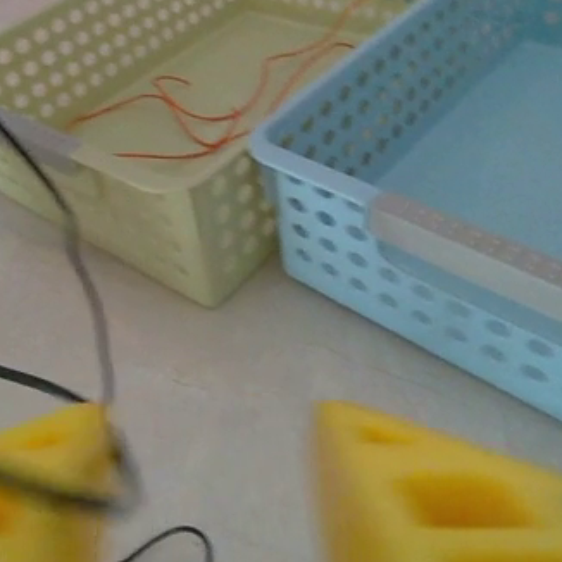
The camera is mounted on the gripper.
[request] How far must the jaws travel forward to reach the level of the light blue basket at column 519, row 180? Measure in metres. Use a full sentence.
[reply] Looking down the gripper's axis, the fingertips are behind the light blue basket by 0.248 m.
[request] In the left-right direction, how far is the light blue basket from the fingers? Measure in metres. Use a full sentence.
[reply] Taken left-right from the claw, the light blue basket is located 0.164 m right.
